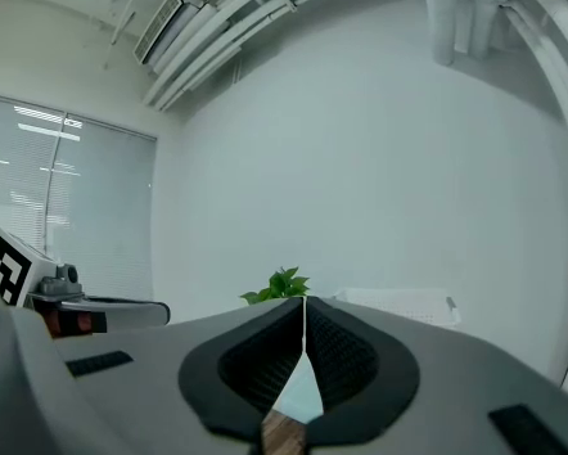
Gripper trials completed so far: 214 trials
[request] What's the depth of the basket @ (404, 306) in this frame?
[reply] 0.56 m
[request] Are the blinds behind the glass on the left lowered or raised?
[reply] The blinds are lowered.
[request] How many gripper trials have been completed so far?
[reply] So far, 214 trials have been completed.
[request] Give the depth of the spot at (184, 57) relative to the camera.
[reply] 1.27 m
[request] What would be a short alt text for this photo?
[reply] Gripper view of a white-walled room
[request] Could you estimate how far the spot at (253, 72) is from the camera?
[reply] 1.42 m
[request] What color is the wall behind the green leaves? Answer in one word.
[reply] White
